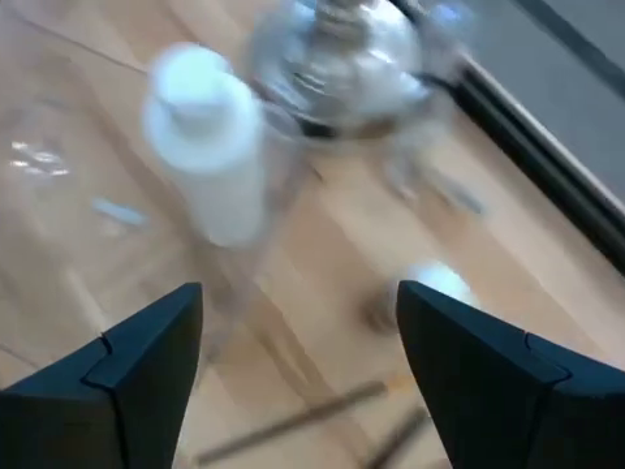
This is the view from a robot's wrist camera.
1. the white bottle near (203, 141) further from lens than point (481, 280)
Nope
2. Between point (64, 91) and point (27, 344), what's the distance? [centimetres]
approx 19.8 centimetres
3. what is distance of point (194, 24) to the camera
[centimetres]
It's about 35.2 centimetres away.
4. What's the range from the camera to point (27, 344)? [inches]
Maybe 10.7 inches.
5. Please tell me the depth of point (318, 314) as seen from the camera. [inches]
Close to 11.8 inches.
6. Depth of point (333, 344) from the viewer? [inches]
I'd estimate 11.6 inches.
